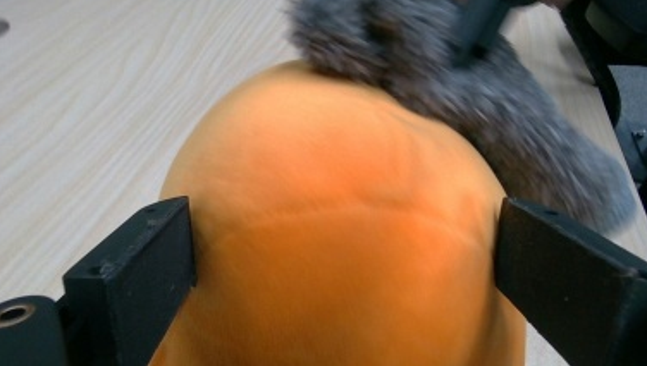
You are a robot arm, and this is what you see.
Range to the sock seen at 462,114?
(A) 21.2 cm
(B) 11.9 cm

(B)

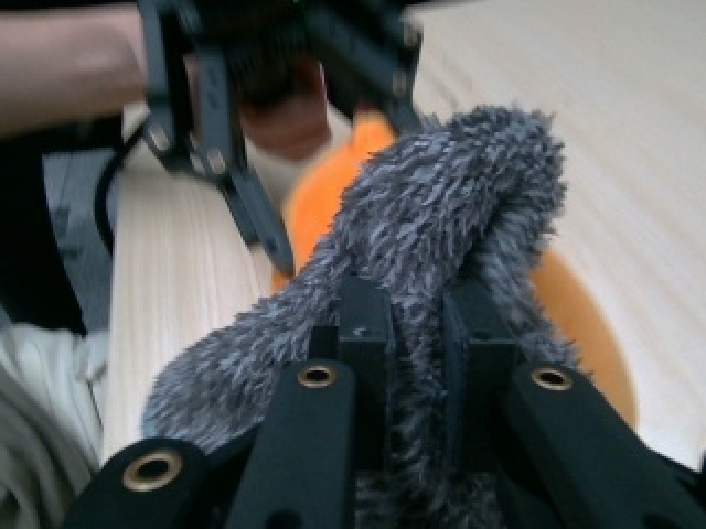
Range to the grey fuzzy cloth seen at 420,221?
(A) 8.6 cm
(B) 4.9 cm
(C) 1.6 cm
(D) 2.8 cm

(A)

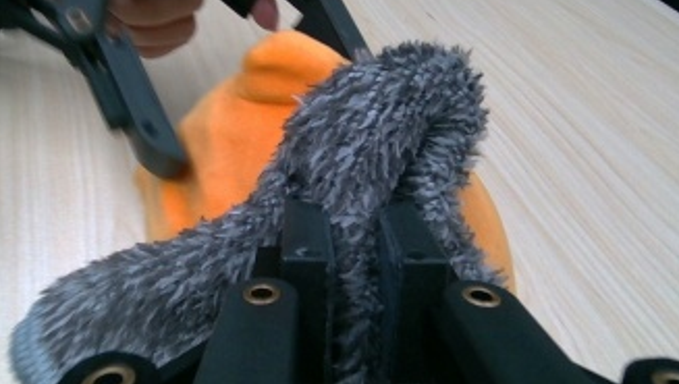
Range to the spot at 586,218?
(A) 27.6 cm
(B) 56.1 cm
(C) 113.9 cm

(A)

